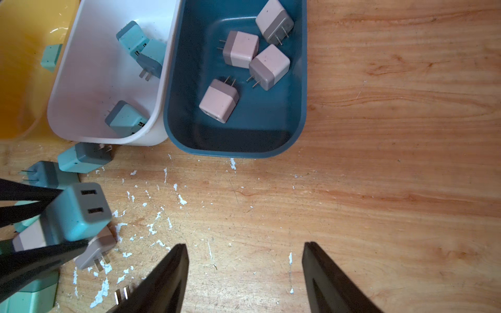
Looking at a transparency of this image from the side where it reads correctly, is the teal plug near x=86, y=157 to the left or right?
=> left
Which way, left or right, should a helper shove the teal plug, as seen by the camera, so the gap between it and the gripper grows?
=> left
